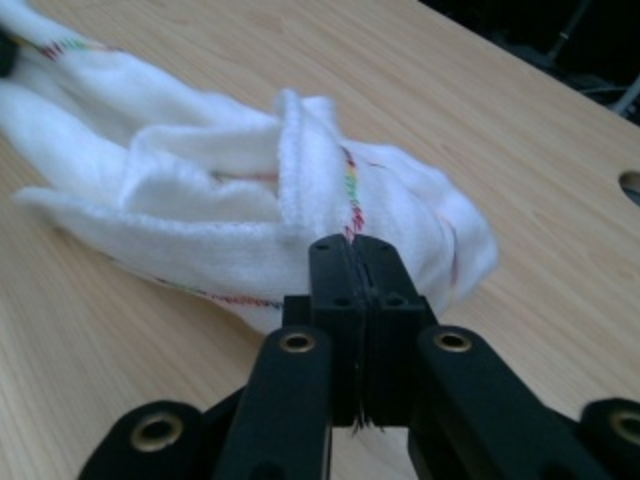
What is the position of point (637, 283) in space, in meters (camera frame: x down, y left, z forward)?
(0.025, -0.188, 0.258)

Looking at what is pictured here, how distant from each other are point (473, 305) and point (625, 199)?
0.171m

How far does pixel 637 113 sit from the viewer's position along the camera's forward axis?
176.8 cm

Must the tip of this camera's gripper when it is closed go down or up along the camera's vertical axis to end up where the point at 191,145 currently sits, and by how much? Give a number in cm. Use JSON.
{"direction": "up", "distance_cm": 4.2}

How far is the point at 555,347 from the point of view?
21.9cm

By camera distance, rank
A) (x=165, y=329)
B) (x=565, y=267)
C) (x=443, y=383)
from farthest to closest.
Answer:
(x=565, y=267) > (x=165, y=329) > (x=443, y=383)

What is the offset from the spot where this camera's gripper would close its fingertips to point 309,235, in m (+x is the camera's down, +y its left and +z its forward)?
(-0.008, 0.010, 0.011)

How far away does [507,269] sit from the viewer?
246mm

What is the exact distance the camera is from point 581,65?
1.842 m

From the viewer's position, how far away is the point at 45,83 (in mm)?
171

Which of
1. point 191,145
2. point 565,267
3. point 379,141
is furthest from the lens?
point 379,141

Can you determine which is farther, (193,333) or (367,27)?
(367,27)

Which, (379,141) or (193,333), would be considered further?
(379,141)

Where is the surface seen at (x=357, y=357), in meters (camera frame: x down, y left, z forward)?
(0.021, -0.007, 0.077)

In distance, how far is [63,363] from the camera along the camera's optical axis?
0.171 meters

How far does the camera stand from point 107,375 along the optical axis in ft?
0.560

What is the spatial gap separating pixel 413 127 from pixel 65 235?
0.766 ft

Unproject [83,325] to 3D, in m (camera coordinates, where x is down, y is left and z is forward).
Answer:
(0.036, 0.100, 0.181)

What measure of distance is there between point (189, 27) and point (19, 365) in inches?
11.18

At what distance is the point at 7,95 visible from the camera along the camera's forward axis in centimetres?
16.8

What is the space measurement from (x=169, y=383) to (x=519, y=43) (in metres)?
2.234

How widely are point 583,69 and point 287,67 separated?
6.508ft

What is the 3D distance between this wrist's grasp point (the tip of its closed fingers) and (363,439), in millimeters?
96

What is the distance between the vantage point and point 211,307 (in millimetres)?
197

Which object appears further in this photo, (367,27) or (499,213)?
(367,27)

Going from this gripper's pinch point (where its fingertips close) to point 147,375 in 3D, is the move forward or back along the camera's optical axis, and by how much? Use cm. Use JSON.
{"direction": "forward", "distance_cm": 6.1}

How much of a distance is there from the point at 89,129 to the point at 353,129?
0.174 metres
